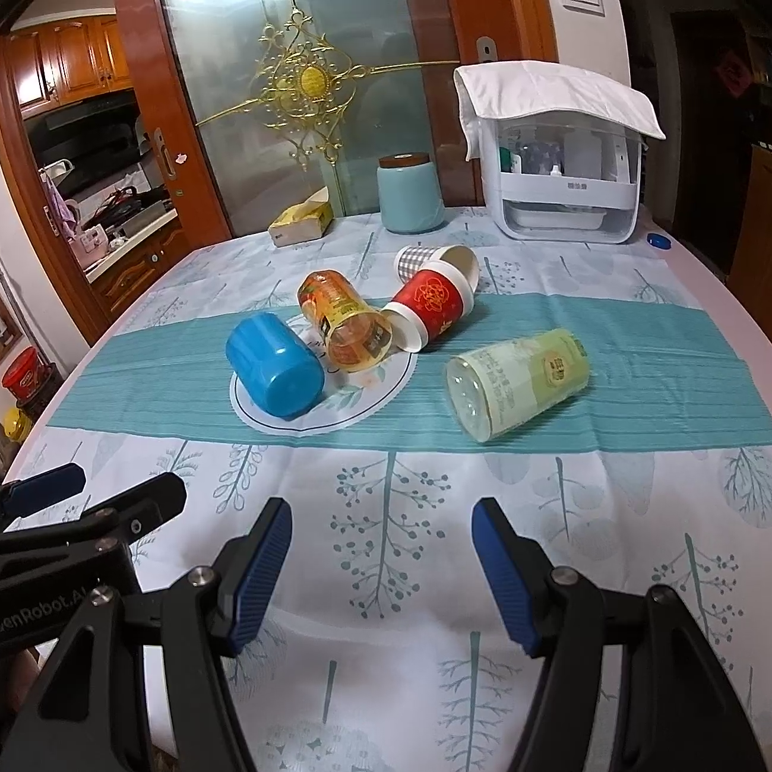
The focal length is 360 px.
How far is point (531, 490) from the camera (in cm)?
23.7
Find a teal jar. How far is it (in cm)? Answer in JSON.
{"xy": [408, 183], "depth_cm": 50.8}
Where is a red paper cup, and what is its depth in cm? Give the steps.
Pixel: (434, 299)
Opposite edges: (408, 282), (445, 330)
Apparent span = sqrt((445 - 408)^2 + (330 - 282)^2) = 61 px
Real span: about 5.8 cm
Depth = focal length * real span / apparent span = 360 * 5.8 / 61 = 34.2 cm
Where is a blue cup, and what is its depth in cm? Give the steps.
Pixel: (279, 371)
Opposite edges: (247, 391), (301, 340)
Apparent span = sqrt((301 - 247)^2 + (391 - 340)^2) = 74 px
Real span: about 6.5 cm
Depth = focal length * real span / apparent span = 360 * 6.5 / 74 = 31.6 cm
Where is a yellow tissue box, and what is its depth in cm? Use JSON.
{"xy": [306, 221], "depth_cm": 60.6}
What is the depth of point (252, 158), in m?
0.657
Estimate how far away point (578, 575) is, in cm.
7.5
